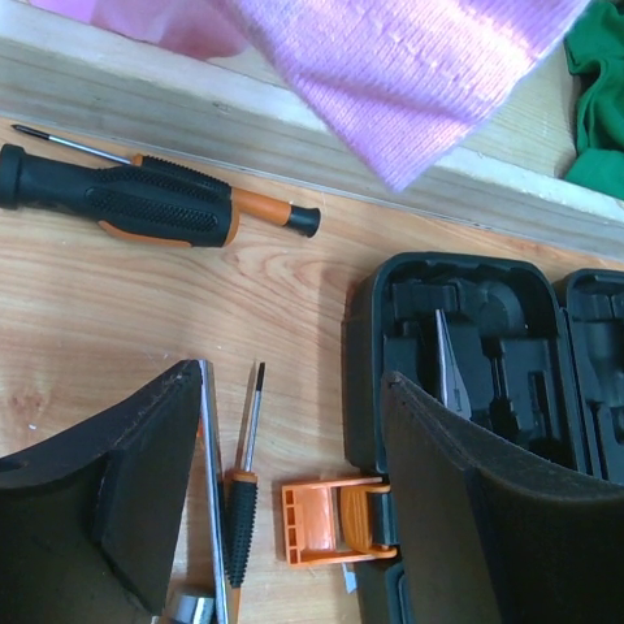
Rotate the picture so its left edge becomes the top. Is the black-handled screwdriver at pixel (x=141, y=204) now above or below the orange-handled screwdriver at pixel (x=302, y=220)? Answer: above
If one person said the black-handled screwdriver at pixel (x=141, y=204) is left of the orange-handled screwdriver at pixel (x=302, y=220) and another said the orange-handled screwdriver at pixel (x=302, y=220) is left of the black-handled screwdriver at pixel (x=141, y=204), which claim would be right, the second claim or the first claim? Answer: the first claim
